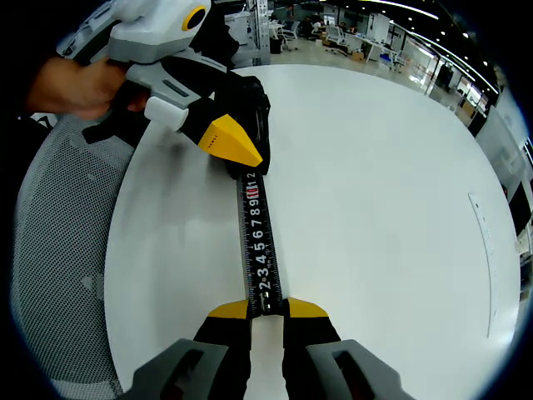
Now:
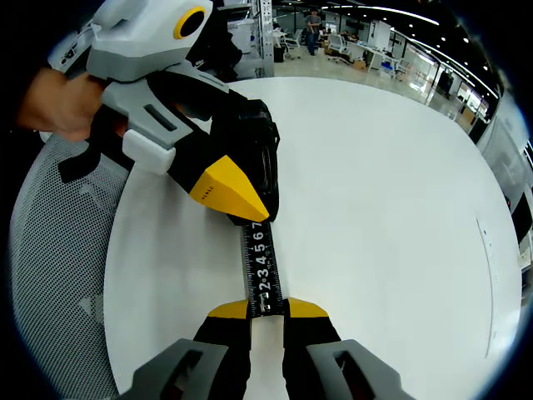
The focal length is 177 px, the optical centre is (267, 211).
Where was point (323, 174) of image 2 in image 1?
[313, 140]
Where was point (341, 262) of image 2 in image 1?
[331, 211]
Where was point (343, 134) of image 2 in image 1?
[332, 110]
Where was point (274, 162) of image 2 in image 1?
[266, 124]
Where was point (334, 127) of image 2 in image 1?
[324, 105]
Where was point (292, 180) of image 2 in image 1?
[285, 145]
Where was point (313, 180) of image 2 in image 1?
[304, 145]
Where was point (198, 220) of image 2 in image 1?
[202, 179]
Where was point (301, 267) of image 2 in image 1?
[294, 213]
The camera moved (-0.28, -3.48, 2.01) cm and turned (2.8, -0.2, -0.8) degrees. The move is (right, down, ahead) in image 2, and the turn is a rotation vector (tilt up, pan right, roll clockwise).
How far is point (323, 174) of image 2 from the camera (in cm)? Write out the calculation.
In image 1: (313, 140)
Lens distortion: too large to triangulate
Estimated depth ≈ 17.6 cm
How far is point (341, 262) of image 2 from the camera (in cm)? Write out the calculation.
In image 1: (331, 211)
Lens distortion: too large to triangulate
Estimated depth ≈ 13.4 cm
